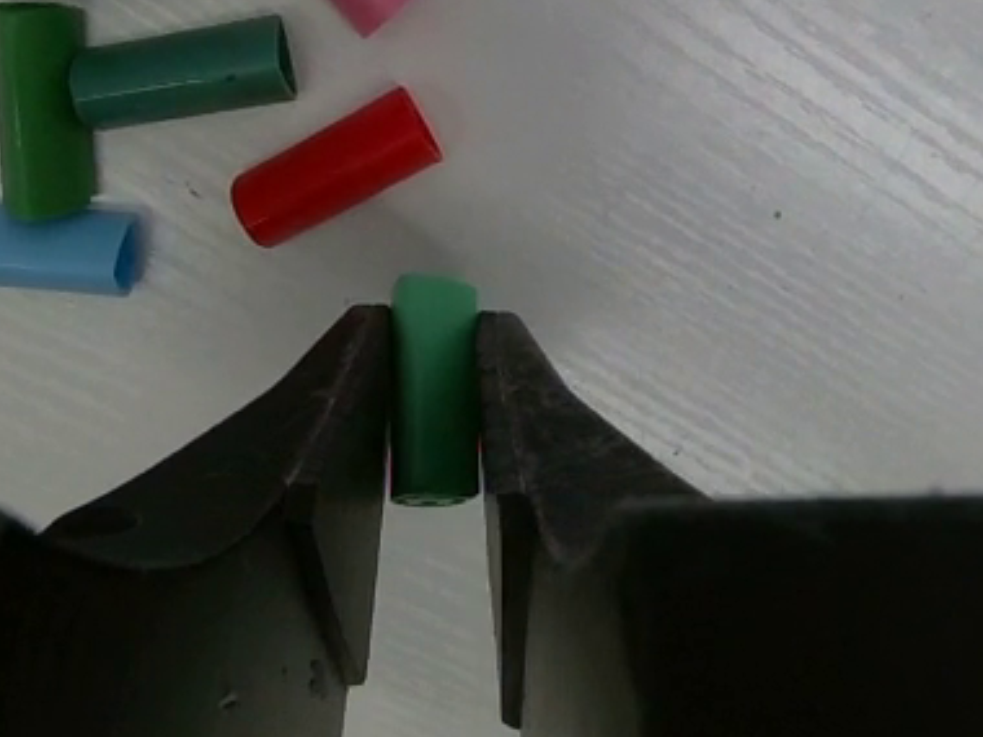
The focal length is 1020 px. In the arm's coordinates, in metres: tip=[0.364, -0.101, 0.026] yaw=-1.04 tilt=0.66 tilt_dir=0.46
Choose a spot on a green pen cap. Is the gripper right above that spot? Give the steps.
Green pen cap: pixel (433, 389)
Going straight down, the gripper lands at: (433, 328)
Gap right in the picture ≈ -0.001 m
Gap up in the picture ≈ -0.001 m
Picture right, in the arm's axes = (cos(yaw), sin(yaw)) = (cos(-1.04), sin(-1.04)) = (0.506, -0.862)
Picture up, in the arm's axes = (-sin(yaw), cos(yaw)) = (0.862, 0.506)
Move = gap right × picture right + gap up × picture up = -0.001 × (0.506, -0.862) + (-0.001) × (0.862, 0.506) = (-0.001, 0.000) m
New position = tip + move = (0.364, -0.101) + (-0.001, 0.000) = (0.363, -0.101) m
Distance to move = √((-0.001)² + 0.000²) = 0.001 m
Lined up (within 0.02 m)? 0.001 < 0.02, so yes
